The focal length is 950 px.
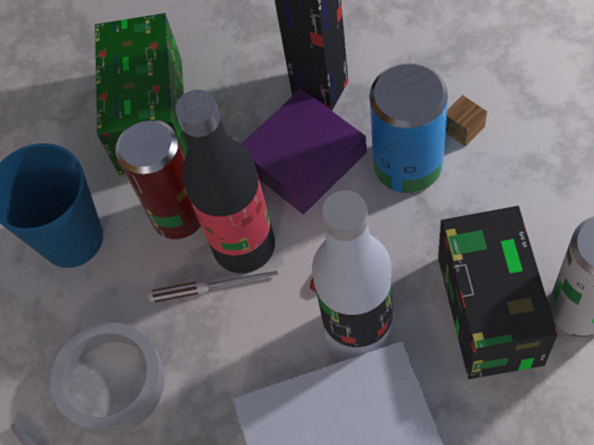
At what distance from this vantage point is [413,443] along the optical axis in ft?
2.51

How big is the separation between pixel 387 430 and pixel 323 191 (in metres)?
0.24

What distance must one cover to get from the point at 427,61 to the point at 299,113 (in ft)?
0.50

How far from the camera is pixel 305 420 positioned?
78.3 centimetres

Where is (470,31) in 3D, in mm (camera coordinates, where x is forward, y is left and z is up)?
(979, -178, 195)

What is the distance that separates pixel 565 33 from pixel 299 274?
370mm

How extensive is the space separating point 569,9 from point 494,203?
239 millimetres

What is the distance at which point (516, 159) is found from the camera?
90.6 centimetres

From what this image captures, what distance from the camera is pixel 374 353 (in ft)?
2.63

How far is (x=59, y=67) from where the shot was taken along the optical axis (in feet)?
3.32

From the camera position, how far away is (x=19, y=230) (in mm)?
804

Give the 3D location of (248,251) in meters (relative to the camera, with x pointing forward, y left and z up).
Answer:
(0.844, 0.043, -0.026)

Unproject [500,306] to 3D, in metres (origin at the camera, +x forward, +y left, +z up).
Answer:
(0.759, -0.162, -0.067)

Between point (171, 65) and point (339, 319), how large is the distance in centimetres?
32.8

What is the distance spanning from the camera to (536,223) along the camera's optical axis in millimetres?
874

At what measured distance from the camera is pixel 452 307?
825 millimetres

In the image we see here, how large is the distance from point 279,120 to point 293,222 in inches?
3.92

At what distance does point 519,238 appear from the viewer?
0.78m
